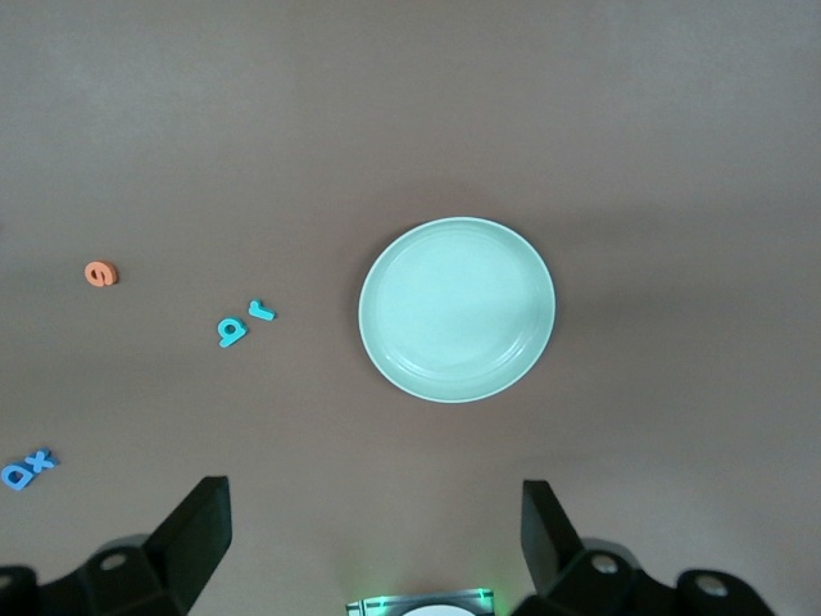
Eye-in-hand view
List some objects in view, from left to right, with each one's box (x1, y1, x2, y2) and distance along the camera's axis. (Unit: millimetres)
blue letter: [24, 448, 59, 475]; 548 mm
blue letter: [217, 317, 248, 348]; 518 mm
blue letter: [249, 299, 276, 321]; 506 mm
turquoise plate: [359, 217, 555, 403]; 520 mm

